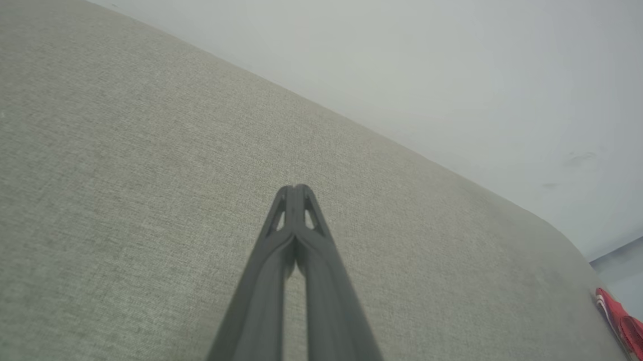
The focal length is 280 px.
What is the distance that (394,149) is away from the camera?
44.1 centimetres

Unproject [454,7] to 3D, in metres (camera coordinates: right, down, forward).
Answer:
(0.242, -0.315, 0.496)

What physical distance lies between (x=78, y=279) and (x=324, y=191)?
194mm

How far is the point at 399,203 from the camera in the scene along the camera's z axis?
1.068 feet

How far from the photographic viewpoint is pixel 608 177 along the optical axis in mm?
743

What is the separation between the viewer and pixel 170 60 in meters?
0.32

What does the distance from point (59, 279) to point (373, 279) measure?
20.6cm

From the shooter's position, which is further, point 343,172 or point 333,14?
point 333,14

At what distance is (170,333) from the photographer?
0.14 meters

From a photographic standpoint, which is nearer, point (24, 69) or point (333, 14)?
point (24, 69)

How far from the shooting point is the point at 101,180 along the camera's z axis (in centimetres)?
17.3

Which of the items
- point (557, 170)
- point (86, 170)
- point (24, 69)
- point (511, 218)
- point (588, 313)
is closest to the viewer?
point (86, 170)

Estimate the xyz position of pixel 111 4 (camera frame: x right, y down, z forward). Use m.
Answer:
(-0.405, -0.341, 0.488)

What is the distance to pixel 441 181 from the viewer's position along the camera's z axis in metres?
0.44

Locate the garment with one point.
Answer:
(639, 336)

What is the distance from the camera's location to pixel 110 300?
0.14 meters

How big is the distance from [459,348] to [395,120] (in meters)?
0.51

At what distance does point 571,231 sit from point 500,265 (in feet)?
2.63
